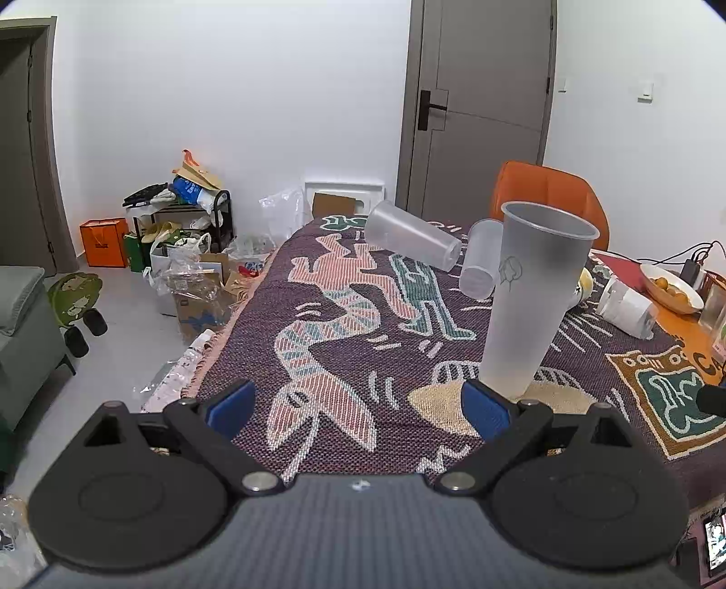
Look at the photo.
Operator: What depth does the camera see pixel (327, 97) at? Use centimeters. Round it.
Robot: around 155 cm
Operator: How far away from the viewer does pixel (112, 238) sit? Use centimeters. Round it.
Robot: around 180 cm
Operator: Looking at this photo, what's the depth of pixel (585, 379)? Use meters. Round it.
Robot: around 0.32 m
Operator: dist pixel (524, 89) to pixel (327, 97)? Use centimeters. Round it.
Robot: around 110 cm
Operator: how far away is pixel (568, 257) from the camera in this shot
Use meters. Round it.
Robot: around 0.21 m
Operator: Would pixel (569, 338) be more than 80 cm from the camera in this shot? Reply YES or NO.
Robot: NO
